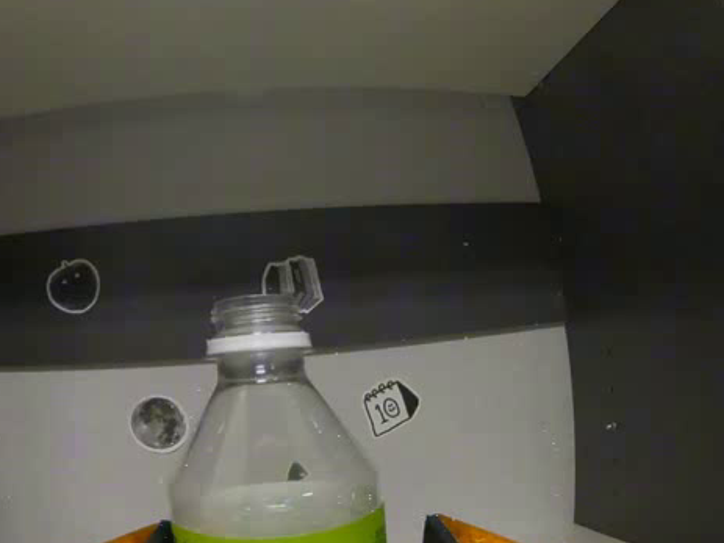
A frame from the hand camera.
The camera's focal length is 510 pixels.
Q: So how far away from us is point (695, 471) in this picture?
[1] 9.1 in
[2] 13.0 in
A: 1
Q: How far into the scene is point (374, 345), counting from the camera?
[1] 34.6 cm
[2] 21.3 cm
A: 1
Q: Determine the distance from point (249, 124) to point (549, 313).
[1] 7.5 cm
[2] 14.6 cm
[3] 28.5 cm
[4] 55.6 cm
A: 3
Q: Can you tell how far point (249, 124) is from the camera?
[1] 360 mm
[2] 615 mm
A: 1
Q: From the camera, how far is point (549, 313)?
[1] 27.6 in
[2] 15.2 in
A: 2
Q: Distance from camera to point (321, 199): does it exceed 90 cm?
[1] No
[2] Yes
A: 1
